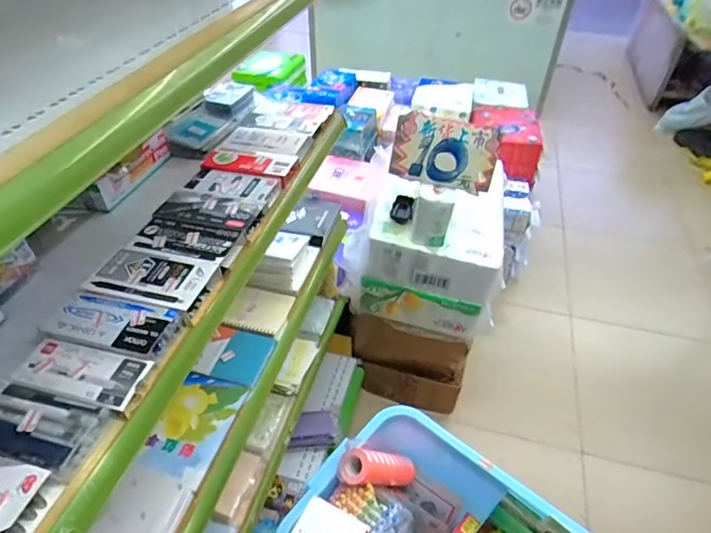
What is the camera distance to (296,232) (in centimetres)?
108.5

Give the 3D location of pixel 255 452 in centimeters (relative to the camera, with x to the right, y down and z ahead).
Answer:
(-21.3, 39.6, 100.7)

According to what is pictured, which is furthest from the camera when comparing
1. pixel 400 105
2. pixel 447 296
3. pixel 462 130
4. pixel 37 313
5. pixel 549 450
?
pixel 400 105

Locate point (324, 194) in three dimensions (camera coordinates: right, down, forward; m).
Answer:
(-0.106, -0.244, 1.608)

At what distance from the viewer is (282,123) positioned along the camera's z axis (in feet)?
2.991

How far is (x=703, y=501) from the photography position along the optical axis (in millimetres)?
1423

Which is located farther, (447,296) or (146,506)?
(447,296)

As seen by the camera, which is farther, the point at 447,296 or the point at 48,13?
the point at 447,296

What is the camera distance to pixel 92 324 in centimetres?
54.6

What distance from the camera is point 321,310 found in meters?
1.339

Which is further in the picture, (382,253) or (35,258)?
(382,253)

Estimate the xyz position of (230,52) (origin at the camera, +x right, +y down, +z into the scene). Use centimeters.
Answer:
(-12.8, -21.9, 48.5)

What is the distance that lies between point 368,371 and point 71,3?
1267mm

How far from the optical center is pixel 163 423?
0.778 meters

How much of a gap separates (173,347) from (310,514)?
0.982 ft

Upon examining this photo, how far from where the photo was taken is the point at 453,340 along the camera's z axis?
4.529 ft

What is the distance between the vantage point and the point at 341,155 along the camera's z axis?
5.822 ft

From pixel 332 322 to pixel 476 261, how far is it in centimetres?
43.1

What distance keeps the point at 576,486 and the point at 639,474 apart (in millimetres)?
198

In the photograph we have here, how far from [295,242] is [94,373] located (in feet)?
1.968

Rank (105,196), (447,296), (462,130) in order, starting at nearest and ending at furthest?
1. (105,196)
2. (462,130)
3. (447,296)

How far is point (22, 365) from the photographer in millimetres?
514

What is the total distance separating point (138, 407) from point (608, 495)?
1537 mm
